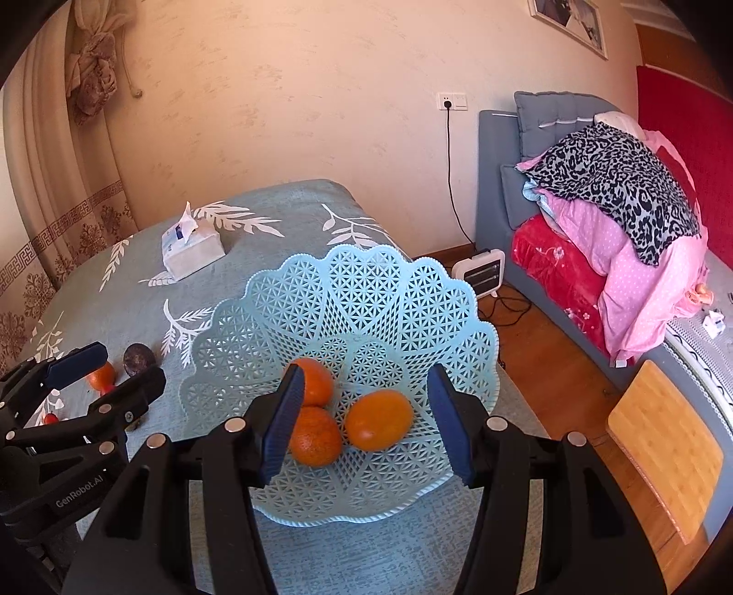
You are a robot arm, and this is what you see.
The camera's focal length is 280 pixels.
Q: What's the distance to the white heater near (479, 273) from the camera position, in centimetres?
A: 123 cm
Q: What depth would a depth sensor at the camera report for the light-blue lattice basket near (367, 275), in centimetres?
A: 25 cm
Q: How far is the surface at (241, 187) from where the picture was taken, in centimetres?
A: 103 cm
Q: How far off is the surface at (481, 212) from whoever took this picture, in centimetres?
A: 141 cm
Q: Find the distance between the surface at (466, 413) and the camera. (Unit: centimetres)
A: 8 cm
